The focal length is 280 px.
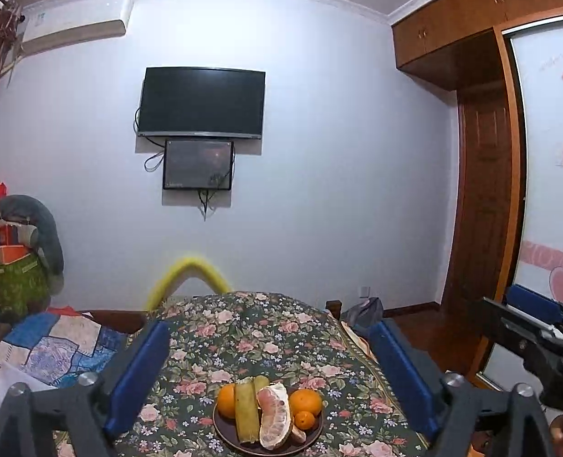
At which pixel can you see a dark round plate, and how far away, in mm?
[225,434], 360 mm

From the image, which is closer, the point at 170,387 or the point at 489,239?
the point at 170,387

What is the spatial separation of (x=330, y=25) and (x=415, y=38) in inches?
25.51

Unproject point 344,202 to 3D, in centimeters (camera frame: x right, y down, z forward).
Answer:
(43.0, -18.2, 189.0)

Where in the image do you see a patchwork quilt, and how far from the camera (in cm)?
[43, 352], 63.3 cm

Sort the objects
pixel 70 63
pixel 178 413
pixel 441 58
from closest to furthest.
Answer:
pixel 178 413, pixel 70 63, pixel 441 58

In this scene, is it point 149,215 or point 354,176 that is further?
point 354,176

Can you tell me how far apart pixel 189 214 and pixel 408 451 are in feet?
5.142

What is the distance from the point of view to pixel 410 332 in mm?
1929

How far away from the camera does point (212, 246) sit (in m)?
1.676

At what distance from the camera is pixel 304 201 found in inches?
71.09

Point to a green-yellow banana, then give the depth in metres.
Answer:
[247,413], 0.364 metres

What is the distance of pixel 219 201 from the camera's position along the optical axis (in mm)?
1653

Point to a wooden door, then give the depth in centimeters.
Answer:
[485, 206], 179.5 centimeters

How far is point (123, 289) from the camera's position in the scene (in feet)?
5.039

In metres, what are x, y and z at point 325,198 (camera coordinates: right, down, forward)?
(0.292, -0.200, 1.844)

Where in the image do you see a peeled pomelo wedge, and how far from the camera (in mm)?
(274, 415), 368 mm

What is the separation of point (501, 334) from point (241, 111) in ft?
5.453

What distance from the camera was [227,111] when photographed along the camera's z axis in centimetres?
151.8

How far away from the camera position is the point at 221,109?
1.506 metres

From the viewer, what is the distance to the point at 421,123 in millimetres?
2003

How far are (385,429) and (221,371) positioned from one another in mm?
383
